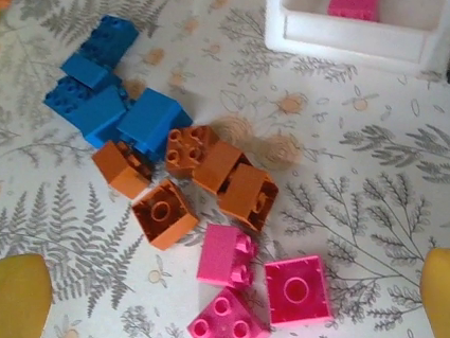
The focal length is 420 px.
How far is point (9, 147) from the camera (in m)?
0.375
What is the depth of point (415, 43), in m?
0.244
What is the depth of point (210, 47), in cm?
35.5
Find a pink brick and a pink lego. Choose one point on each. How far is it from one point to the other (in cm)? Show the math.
Pink brick: pixel (229, 250), depth ≈ 23.0 cm
Pink lego: pixel (297, 284), depth ≈ 21.9 cm
Gap in the image plane ≈ 3.9 cm
Depth gap = 23.0 − 21.9 = 1.1 cm
Straight-line distance = √(gap in the image plane² + depth gap²) = √(3.9² + 1.1²) = 4.1 cm
